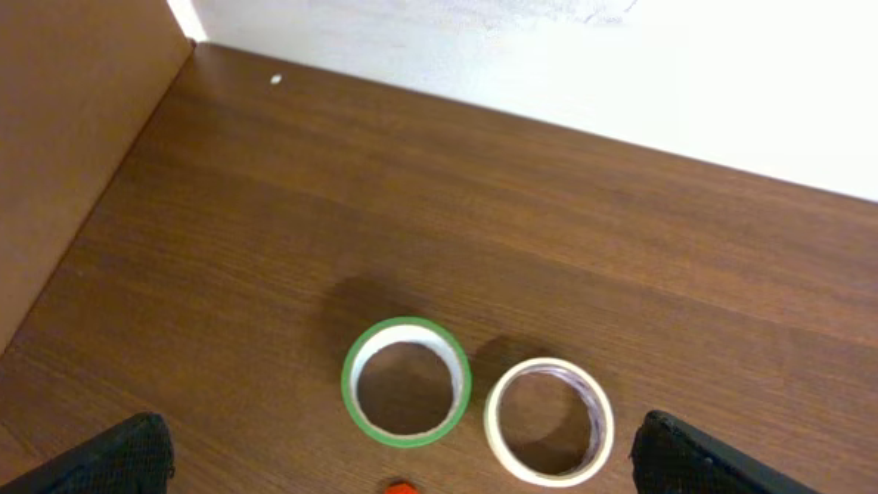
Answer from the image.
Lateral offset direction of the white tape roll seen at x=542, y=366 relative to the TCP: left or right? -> Right
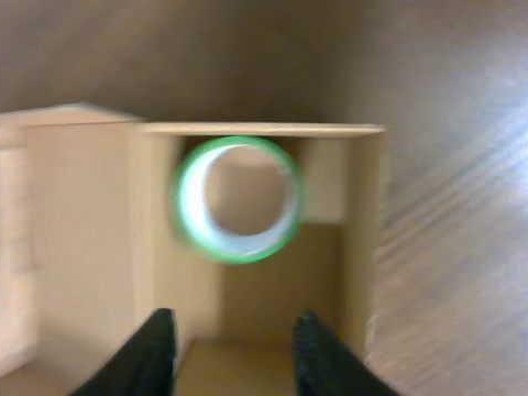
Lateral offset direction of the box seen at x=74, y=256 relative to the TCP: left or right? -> Left
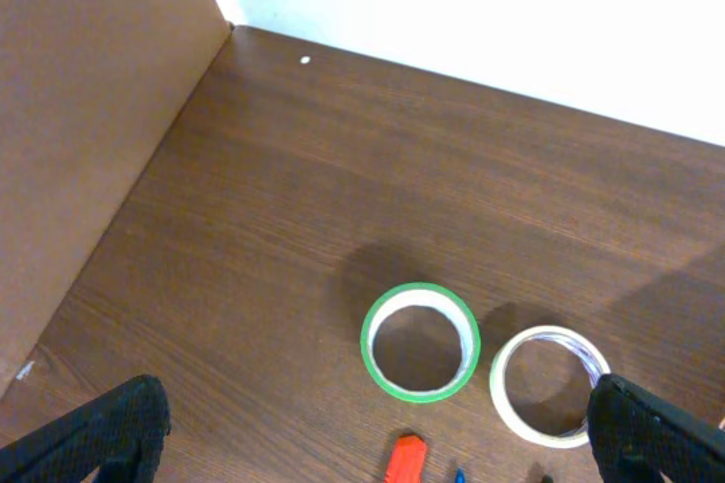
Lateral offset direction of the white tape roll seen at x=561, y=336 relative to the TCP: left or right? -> Right
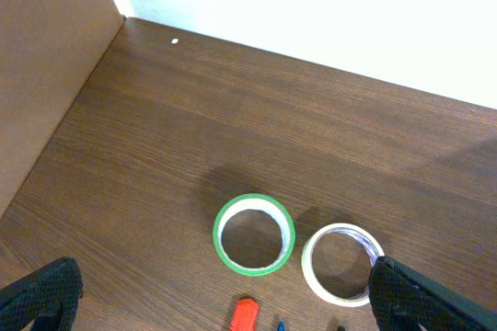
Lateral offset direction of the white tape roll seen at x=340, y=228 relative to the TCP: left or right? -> Right
